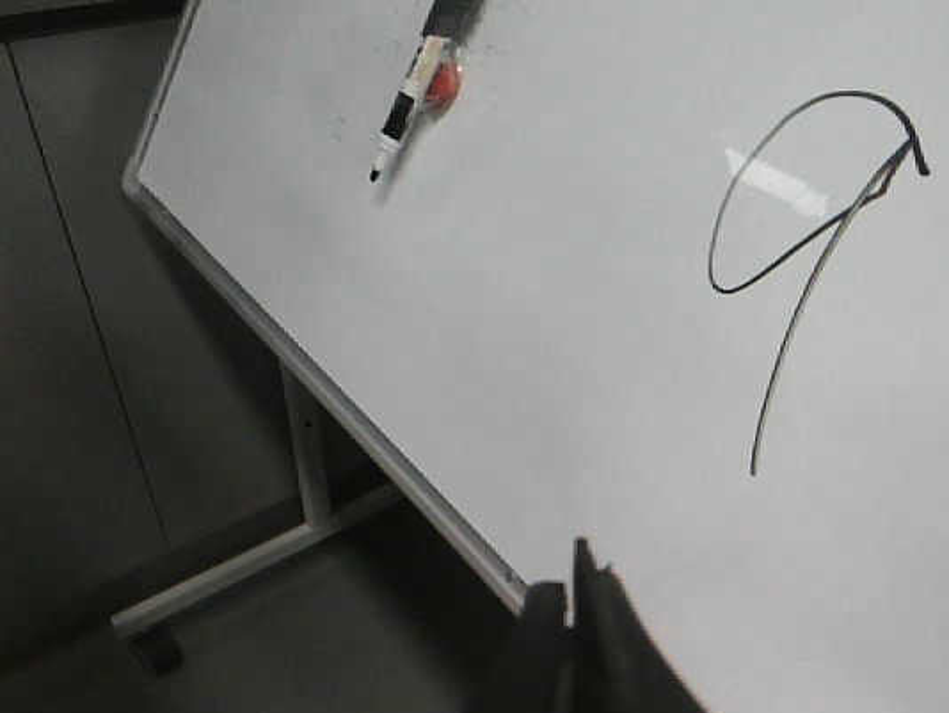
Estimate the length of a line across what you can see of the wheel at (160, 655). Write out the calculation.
Real size ~ 6.4 cm
Edge pixels: (145, 632), (170, 671)
Size in pixels = sqrt((170 - 145)**2 + (671 - 632)**2) = 46 px
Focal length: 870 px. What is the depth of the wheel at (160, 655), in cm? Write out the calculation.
Depth = focal length * real size / size in pixels = 870 * 6.4 / 46 = 121.0 cm
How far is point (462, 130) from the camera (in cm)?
54.5
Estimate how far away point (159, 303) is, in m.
0.956
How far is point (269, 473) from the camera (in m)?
1.221
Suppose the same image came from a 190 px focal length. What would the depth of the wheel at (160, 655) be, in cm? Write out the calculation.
Depth = focal length * real size / size in pixels = 190 * 6.4 / 46 = 26.4 cm
